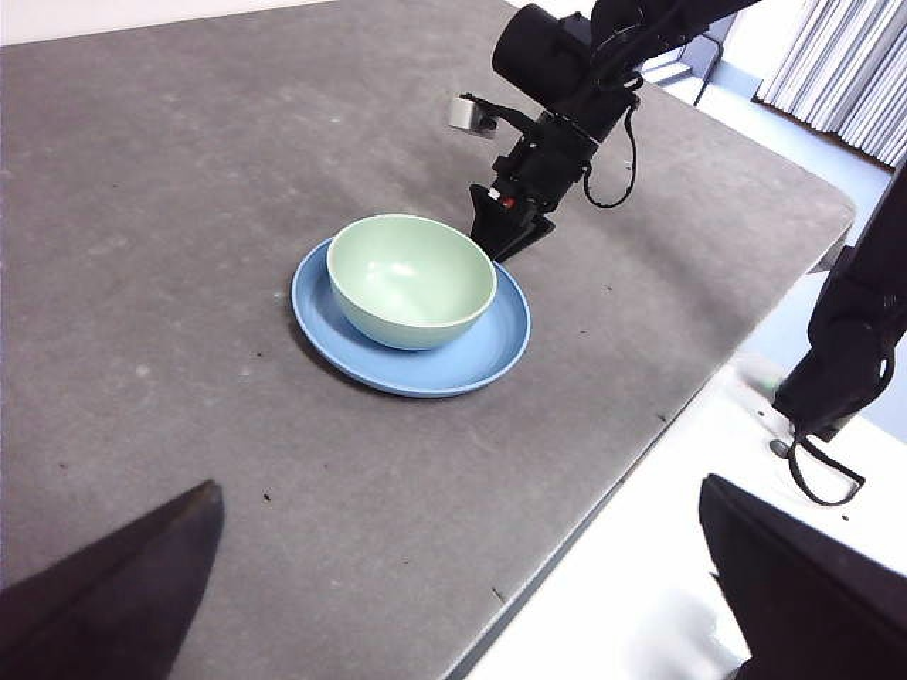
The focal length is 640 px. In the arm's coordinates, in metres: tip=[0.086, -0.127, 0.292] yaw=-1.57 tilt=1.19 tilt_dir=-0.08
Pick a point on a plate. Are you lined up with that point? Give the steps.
Plate: pixel (427, 371)
Where the gripper would land if lowered straight down: below the image
Gap right in the image: about 0.017 m
Gap up in the image: about 0.287 m
Image right, in the arm's axes = (cos(yaw), sin(yaw)) = (cos(-1.57), sin(-1.57)) = (0.001, -1.000)
Image up, in the arm's axes = (-sin(yaw), cos(yaw)) = (1.000, 0.001)
Move = gap right * image right + gap up * image up = 0.017 * (0.001, -1.000) + 0.287 * (1.000, 0.001) = (0.287, -0.017) m
New position = tip + move = (0.086, -0.127) + (0.287, -0.017) = (0.373, -0.144) m
Distance to move = sqrt(0.287^2 + (-0.017)^2) = 0.288 m
Lined up (within 0.02 m)? 0.288 >= 0.02, so no
